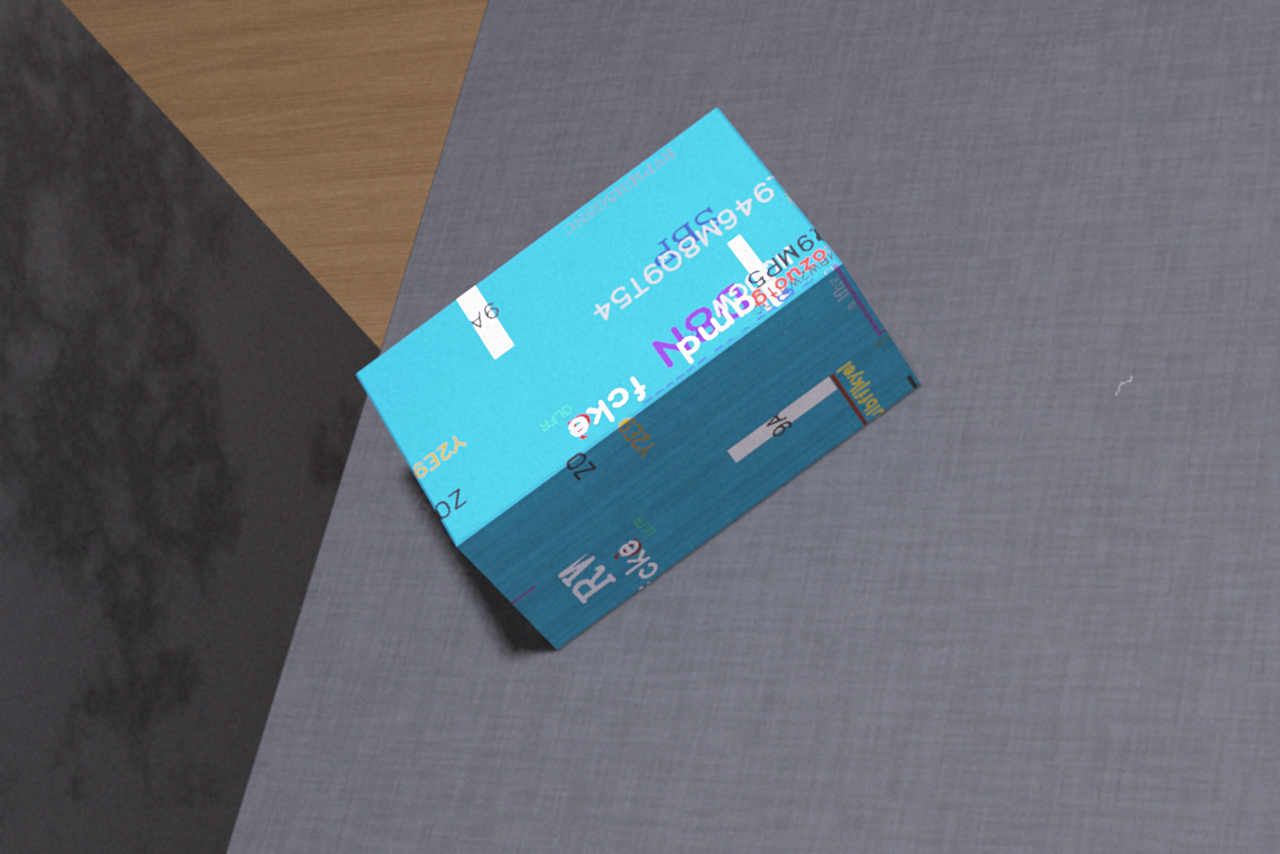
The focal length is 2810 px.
> Not the pixel distance, the real one: how far is point 481,629 from the box at 635,380? Tell me briefly.
Looks like 10.9 centimeters.
> What's the camera's distance to the box at 635,380? Tell me briefly.
79.0 centimeters from the camera.
> I need to know if point 748,742 is closer than 50 centimeters to the camera.
no
> From this vantage point, how far off is point 790,554? Tell me briefly.
I'd say 82.0 centimeters.
> From where this photo was taken, how far away is point 481,629? Tell me briefly.
The depth is 85.4 centimeters.
